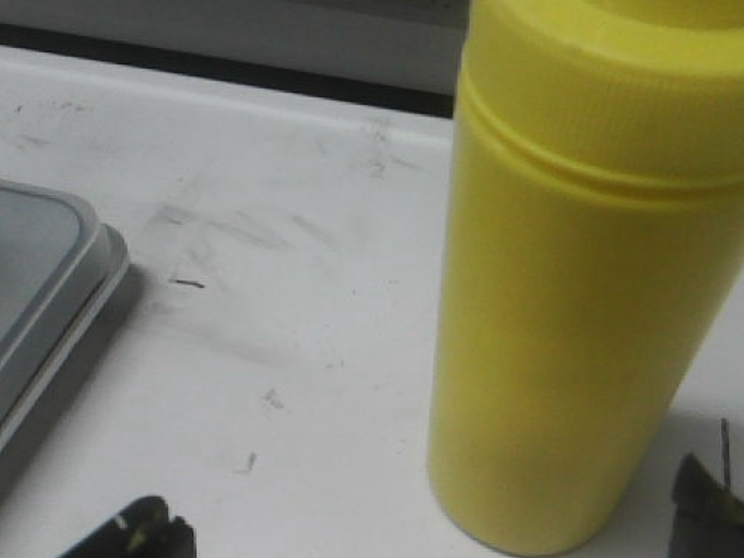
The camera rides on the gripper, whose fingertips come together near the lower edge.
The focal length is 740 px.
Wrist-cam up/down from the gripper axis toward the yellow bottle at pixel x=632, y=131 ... Up
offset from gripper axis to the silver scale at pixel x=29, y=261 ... Left by 132 mm, up by 9 mm
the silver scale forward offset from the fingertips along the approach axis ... 143 mm
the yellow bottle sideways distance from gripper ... Right by 29 mm
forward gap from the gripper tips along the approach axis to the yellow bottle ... 16 mm
